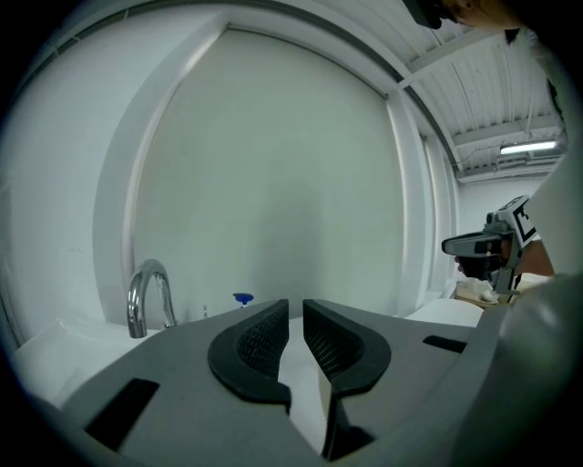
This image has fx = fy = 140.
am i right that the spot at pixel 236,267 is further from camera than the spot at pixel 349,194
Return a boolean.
False
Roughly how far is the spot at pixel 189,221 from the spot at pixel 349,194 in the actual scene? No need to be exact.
27 inches or so.
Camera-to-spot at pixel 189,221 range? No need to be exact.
I'd say 15 inches.
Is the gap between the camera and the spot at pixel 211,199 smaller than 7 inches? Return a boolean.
False
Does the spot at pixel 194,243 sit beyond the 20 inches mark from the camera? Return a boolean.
False
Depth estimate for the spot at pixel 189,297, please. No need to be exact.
It's 14 inches away.
